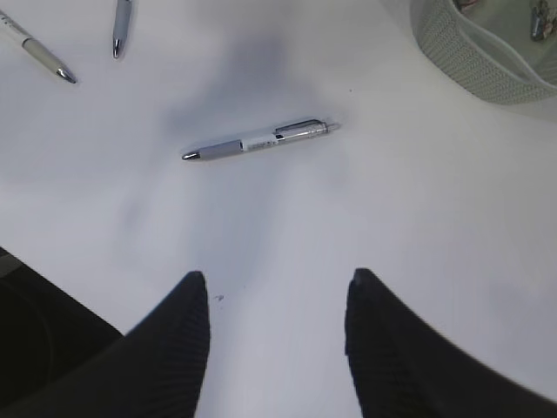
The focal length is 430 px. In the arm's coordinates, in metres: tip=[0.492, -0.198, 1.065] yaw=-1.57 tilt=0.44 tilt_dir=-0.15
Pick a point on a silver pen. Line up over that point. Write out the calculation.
Silver pen: at (308, 130)
Spot straight below the gripper: (249, 223)
Gap right in the picture ≈ 0.056 m
Gap up in the picture ≈ 0.087 m
Picture right, in the arm's axes = (cos(yaw), sin(yaw)) = (cos(-1.57), sin(-1.57)) = (0.001, -1.000)
Picture up, in the arm's axes = (-sin(yaw), cos(yaw)) = (1.000, 0.001)
Move = gap right * picture right + gap up * picture up = 0.056 * (0.001, -1.000) + 0.087 * (1.000, 0.001) = (0.087, -0.056) m
New position = tip + move = (0.492, -0.198) + (0.087, -0.056) = (0.579, -0.254) m
Distance to move = sqrt(0.087^2 + (-0.056)^2) = 0.103 m
Lined up before the move (within 0.02 m)? 0.103 >= 0.02, so no
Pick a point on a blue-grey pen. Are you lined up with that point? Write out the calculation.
Blue-grey pen: at (118, 38)
Spot straight below the gripper: (249, 223)
Gap right in the picture ≈ -0.118 m
Gap up in the picture ≈ 0.169 m
Picture right, in the arm's axes = (cos(yaw), sin(yaw)) = (cos(-1.57), sin(-1.57)) = (0.001, -1.000)
Picture up, in the arm's axes = (-sin(yaw), cos(yaw)) = (1.000, 0.001)
Move = gap right * picture right + gap up * picture up = -0.118 * (0.001, -1.000) + 0.169 * (1.000, 0.001) = (0.169, 0.118) m
New position = tip + move = (0.492, -0.198) + (0.169, 0.118) = (0.661, -0.080) m
Distance to move = sqrt(0.169^2 + 0.118^2) = 0.206 m
Lined up (within 0.02 m)? 0.206 >= 0.02, so no
